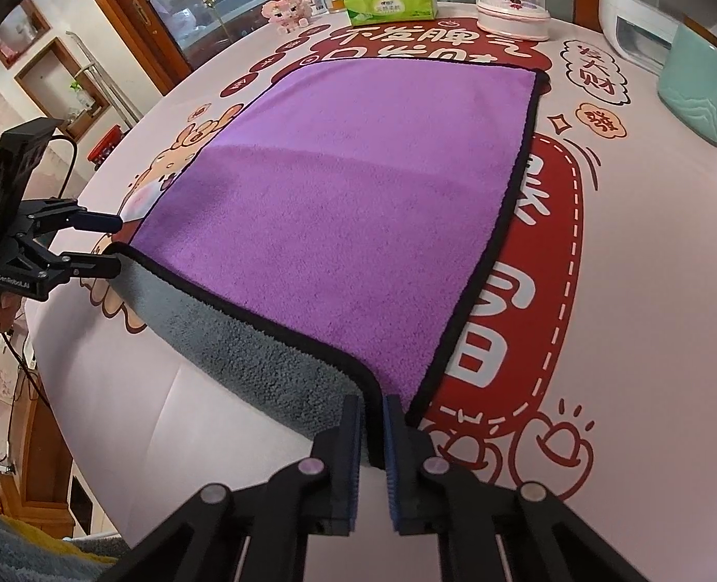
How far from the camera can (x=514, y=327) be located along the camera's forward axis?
135 mm

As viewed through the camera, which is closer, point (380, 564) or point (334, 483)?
point (334, 483)

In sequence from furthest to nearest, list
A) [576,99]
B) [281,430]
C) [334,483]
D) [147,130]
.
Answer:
[147,130] → [576,99] → [281,430] → [334,483]

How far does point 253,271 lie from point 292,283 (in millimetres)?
30

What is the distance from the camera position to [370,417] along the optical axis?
0.405 ft

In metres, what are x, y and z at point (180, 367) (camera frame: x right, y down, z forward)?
(-0.112, 0.045, 0.172)

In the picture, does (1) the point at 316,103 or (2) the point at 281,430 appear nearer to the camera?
(2) the point at 281,430

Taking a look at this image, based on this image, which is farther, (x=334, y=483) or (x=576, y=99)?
(x=576, y=99)

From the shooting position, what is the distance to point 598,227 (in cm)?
14.5

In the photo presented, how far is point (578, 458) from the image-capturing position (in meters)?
0.100

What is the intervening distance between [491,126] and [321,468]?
230 mm

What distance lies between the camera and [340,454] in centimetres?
8.2

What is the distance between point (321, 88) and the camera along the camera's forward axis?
27.0cm

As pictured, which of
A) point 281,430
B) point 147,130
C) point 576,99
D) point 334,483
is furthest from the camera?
point 147,130

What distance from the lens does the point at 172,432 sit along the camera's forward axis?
0.506ft

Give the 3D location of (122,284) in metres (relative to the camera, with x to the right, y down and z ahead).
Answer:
(-0.192, -0.011, 0.207)

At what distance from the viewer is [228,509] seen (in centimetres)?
5.7

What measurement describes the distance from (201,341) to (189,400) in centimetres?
3.7

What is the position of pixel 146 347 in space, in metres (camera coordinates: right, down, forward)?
(-0.153, 0.036, 0.188)

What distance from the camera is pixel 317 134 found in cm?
22.9

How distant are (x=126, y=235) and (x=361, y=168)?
25.1 centimetres

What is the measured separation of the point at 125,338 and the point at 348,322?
0.612 ft

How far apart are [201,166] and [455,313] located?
0.855 feet
